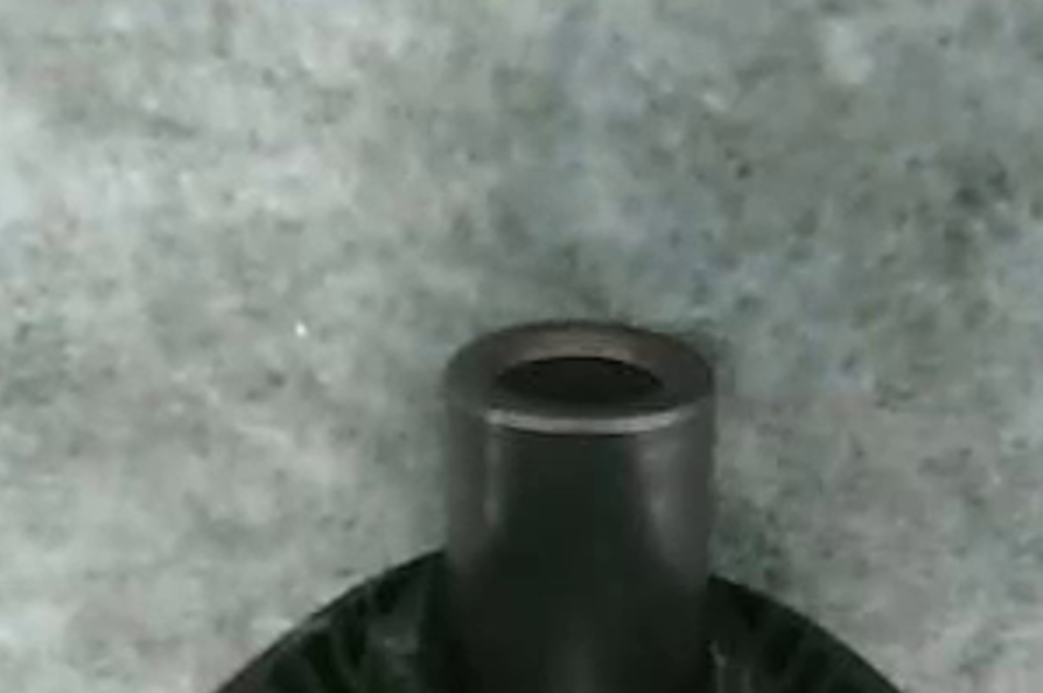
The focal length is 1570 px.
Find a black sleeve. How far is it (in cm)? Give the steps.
Location: (575, 533)
Edges: (451, 597), (710, 584)
Size in the image = √((710 - 451)² + (597 - 584)²) = 259 px
Real size ≈ 1.8 cm
Distance from the camera = focal length × real size / size in the image = 1570 × 1.8 / 259 = 10.9 cm
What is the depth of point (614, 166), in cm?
11.1
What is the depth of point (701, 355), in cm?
11.2
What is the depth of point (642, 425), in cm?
10.1
